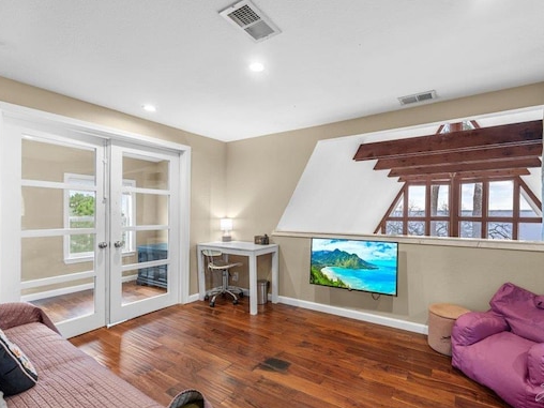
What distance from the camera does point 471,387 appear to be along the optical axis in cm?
200

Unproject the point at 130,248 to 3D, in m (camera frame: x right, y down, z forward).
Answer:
(-1.79, 0.58, 3.70)

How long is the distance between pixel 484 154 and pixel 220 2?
419 cm

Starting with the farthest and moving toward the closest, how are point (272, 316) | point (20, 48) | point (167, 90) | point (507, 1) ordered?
point (272, 316) → point (167, 90) → point (20, 48) → point (507, 1)

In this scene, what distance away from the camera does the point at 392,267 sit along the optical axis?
303 cm

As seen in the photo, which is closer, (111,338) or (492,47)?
(492,47)

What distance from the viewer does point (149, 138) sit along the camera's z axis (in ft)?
12.4

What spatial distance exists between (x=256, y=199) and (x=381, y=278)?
225cm

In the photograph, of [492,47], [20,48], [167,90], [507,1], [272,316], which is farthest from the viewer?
[272,316]

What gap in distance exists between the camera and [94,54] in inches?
89.8

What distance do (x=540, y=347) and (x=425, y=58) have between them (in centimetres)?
224

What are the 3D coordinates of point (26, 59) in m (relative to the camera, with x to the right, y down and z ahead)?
(-1.94, -1.14, 2.43)

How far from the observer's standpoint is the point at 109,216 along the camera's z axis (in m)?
3.50

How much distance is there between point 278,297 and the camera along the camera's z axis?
4138mm

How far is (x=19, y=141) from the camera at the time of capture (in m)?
2.91

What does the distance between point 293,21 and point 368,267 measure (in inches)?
101

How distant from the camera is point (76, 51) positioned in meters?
2.27

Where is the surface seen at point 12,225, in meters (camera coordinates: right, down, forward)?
(-2.42, 0.21, 2.84)

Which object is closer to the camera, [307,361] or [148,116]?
[307,361]

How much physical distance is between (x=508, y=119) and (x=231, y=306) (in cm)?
458

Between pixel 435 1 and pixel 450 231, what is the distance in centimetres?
737

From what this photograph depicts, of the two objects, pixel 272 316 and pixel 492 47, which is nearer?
pixel 492 47

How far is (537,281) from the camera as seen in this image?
2.35 metres
